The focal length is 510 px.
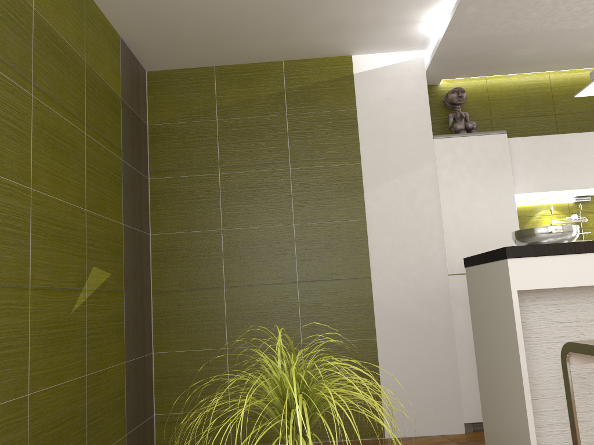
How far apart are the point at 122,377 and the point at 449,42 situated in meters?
3.06

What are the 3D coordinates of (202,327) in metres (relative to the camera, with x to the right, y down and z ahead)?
(-0.67, 0.74, 3.61)

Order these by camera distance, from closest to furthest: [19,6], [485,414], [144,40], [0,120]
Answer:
1. [0,120]
2. [19,6]
3. [485,414]
4. [144,40]

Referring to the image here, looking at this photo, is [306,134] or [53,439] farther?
[306,134]

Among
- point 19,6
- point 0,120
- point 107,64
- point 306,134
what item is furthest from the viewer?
point 306,134

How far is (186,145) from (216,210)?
21.3 inches

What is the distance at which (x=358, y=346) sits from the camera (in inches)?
140

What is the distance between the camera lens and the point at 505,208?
367 centimetres

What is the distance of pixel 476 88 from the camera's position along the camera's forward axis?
429cm

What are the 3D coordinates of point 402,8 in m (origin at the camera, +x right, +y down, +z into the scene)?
(0.68, -1.37, 3.29)

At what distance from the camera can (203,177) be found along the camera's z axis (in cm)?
377

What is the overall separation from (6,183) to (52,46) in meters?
0.82

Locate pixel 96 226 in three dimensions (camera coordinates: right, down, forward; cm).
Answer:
(-109, 2, 280)

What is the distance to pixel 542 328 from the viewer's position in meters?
2.43

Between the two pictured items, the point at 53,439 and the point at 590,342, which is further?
the point at 53,439

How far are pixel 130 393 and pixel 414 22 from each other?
119 inches

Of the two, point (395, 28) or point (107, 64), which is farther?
point (395, 28)

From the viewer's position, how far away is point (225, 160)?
379 cm

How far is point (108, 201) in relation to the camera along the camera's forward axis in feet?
9.81

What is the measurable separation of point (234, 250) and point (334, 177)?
2.95ft

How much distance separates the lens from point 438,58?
12.6 ft

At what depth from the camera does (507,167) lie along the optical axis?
3.71 m

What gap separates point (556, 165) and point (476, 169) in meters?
0.65
